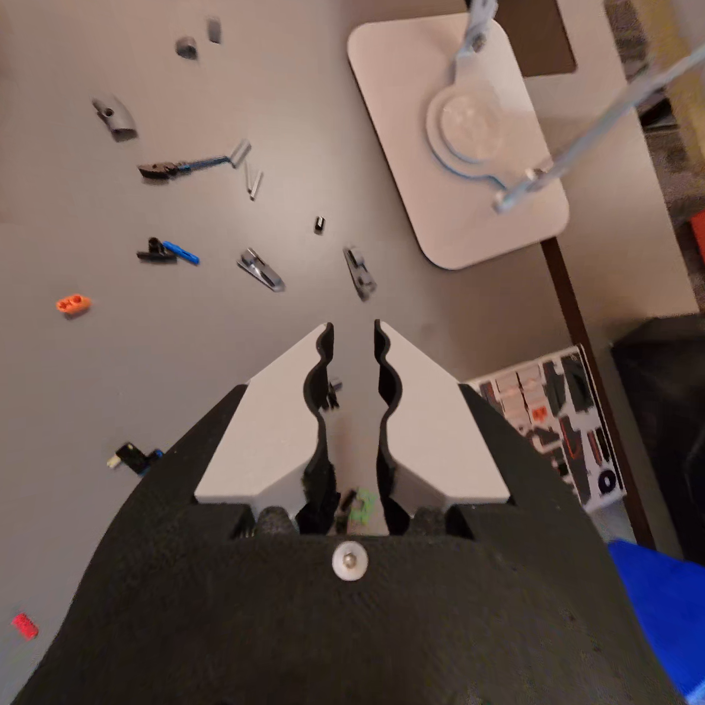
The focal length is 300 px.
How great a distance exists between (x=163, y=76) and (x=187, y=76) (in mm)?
17

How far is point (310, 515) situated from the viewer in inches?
8.77

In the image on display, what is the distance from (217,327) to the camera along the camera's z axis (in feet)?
0.723

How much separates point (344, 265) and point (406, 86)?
0.175 metres

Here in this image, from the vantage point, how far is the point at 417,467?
6.9 cm

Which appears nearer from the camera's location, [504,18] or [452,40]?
[452,40]

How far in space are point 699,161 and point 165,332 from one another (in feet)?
0.975

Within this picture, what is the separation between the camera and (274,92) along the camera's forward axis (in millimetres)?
243

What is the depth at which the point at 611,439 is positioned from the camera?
0.289m

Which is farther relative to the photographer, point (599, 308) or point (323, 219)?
point (599, 308)

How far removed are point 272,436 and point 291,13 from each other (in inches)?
13.87

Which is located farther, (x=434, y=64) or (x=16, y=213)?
(x=434, y=64)

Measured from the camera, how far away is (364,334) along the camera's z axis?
0.802ft

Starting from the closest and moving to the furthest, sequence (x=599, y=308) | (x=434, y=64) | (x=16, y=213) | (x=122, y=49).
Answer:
(x=16, y=213) → (x=122, y=49) → (x=434, y=64) → (x=599, y=308)

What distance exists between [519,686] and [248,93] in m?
0.335

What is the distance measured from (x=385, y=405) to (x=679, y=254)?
0.376 metres

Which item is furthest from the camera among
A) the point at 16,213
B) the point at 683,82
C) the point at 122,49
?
the point at 122,49

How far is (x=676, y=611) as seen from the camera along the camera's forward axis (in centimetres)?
20.1

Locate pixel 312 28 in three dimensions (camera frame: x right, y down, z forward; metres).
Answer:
(-0.034, -0.274, 0.255)

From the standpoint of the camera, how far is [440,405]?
0.282 feet

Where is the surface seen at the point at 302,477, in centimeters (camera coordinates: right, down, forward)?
(-1.1, 2.9, 6.8)

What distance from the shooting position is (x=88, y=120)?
21.2cm

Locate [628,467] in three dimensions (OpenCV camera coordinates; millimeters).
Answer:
(270, 112, 291)
